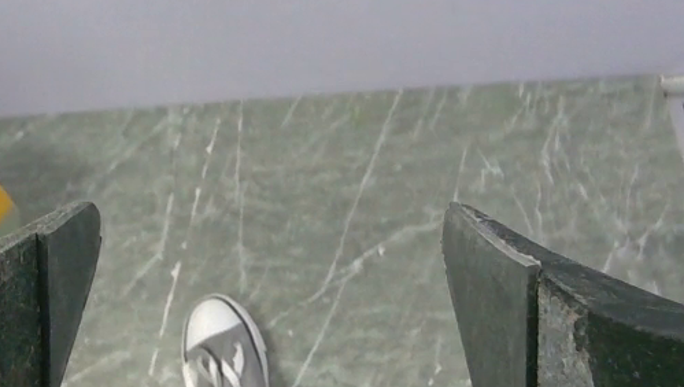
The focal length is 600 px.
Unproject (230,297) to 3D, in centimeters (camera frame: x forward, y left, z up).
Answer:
(72.2, 13.6, -12.4)

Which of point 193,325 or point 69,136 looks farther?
point 69,136

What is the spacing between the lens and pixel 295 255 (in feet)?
2.41

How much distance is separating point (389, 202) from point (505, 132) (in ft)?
0.57

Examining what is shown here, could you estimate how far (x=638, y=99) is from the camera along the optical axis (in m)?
0.77

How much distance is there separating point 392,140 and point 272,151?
0.17 meters

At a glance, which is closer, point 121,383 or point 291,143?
point 121,383

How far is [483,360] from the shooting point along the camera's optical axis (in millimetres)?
123

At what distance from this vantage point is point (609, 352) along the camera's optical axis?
0.245 feet

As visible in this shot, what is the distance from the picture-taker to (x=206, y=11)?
76.5cm

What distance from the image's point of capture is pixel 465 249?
13.1 cm

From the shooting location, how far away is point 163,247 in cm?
77.8

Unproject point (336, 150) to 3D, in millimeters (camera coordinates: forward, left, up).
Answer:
(813, 9, 60)

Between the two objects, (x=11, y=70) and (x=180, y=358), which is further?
(x=11, y=70)

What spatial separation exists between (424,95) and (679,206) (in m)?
0.33

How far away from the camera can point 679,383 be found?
2.47 inches

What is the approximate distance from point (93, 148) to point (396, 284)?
0.53 m

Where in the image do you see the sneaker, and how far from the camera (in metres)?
[235, 380], 0.607 metres
